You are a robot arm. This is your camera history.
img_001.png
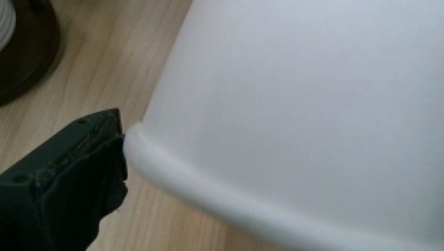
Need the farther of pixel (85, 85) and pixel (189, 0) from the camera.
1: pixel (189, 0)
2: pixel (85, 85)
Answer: 1
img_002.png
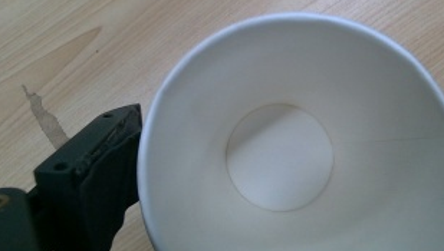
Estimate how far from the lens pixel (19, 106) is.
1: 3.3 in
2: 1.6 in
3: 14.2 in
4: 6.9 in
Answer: 4
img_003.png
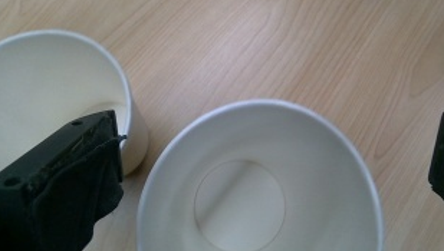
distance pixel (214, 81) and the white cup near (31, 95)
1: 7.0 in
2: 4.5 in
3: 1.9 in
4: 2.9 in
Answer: 2
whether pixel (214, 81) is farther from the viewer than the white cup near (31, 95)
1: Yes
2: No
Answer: 1
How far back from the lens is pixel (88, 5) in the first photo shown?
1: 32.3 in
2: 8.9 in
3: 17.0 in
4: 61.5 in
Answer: 2
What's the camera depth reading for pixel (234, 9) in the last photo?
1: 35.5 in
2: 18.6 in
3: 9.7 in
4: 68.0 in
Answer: 3
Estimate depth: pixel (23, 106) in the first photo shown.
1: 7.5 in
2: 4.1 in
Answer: 1
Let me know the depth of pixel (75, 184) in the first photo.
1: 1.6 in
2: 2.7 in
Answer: 2
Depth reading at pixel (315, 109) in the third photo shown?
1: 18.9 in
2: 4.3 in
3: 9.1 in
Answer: 3
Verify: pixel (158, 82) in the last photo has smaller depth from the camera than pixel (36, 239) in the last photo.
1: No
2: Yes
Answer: 1
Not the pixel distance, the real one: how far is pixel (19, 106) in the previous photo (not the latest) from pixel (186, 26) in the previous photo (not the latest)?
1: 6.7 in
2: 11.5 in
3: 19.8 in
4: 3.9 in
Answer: 4
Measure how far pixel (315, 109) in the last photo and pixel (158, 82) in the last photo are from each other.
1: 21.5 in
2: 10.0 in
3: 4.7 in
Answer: 3
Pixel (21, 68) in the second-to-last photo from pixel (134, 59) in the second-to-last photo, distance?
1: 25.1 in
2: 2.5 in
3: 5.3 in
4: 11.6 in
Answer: 2
